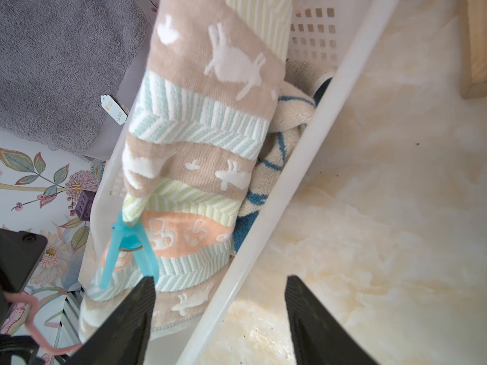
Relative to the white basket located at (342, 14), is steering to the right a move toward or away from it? Toward
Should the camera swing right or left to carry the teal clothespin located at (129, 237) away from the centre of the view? Right
